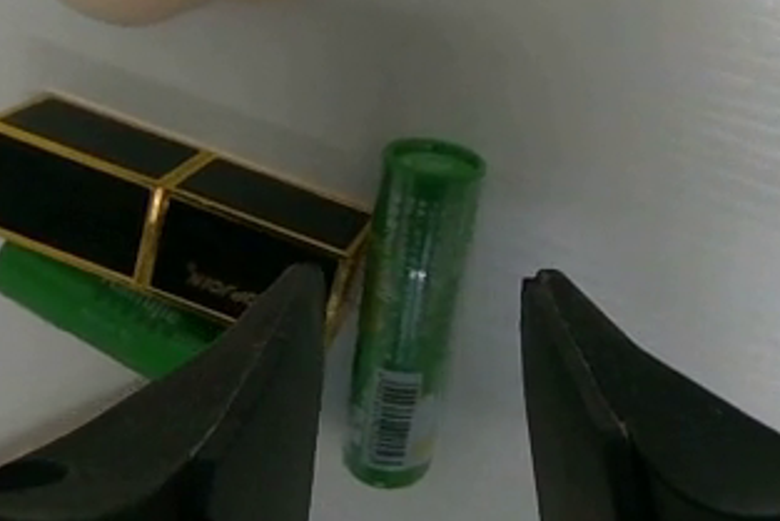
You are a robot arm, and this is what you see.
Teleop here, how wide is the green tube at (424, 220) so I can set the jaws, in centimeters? About 1.7 cm across.
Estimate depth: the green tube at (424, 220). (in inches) It's roughly 6.9 in from the lens.
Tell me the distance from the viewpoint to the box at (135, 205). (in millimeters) 178 mm from the camera.
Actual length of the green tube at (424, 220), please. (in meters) It's about 0.068 m long.
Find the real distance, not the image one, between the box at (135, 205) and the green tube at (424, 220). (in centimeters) Just about 5.3 cm.
